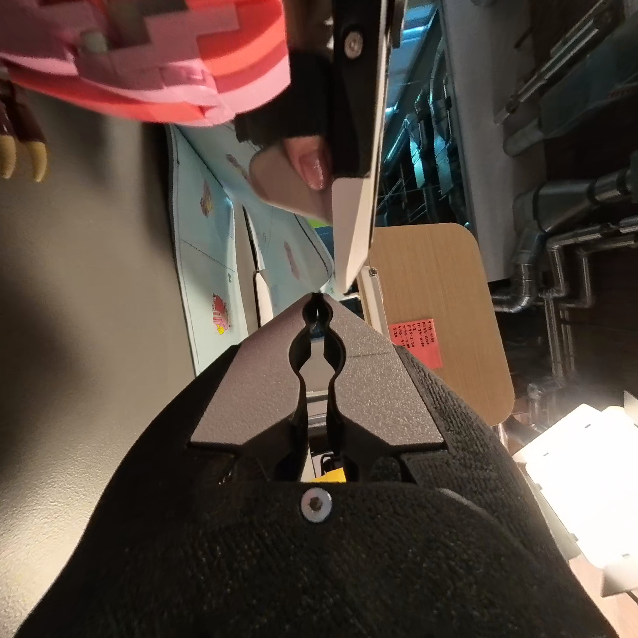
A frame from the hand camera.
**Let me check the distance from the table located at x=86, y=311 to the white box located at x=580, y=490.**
906 millimetres

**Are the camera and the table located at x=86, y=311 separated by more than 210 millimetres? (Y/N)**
N

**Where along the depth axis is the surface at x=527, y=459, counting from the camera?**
675 millimetres

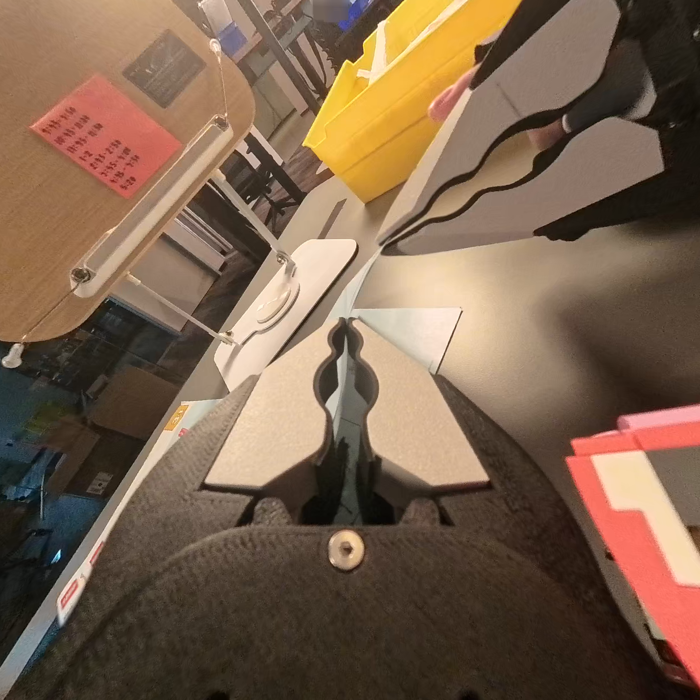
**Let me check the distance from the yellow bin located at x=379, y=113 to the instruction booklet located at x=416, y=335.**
238 millimetres

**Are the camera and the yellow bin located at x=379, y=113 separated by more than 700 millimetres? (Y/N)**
N

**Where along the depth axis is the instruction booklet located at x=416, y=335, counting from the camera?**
205 millimetres

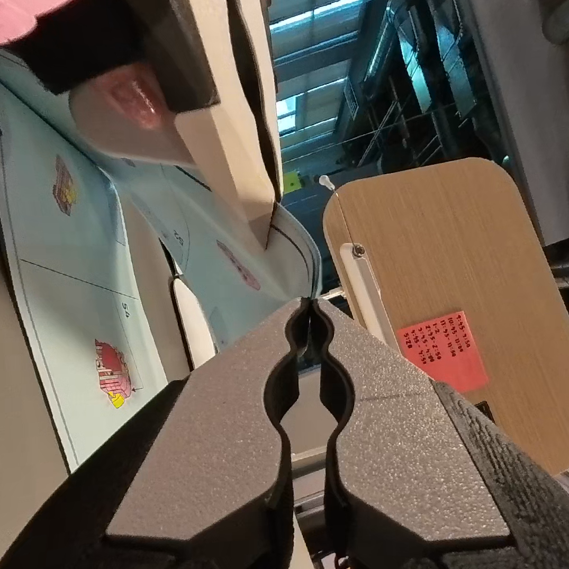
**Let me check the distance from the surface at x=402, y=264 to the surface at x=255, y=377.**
349 millimetres

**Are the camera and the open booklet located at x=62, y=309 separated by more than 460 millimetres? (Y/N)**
N

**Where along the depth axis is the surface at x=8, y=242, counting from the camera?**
169 millimetres

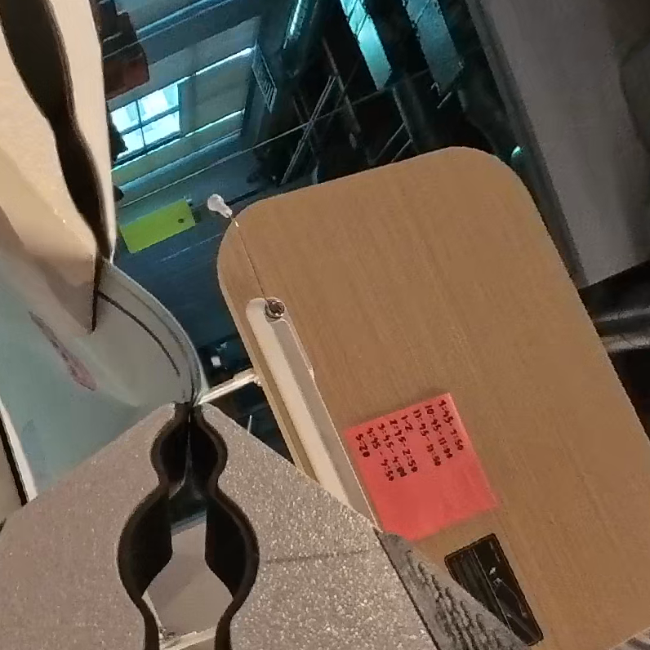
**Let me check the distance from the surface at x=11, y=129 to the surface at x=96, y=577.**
87 millimetres

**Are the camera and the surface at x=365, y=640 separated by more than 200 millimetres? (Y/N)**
N

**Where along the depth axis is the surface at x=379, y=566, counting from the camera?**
88 millimetres

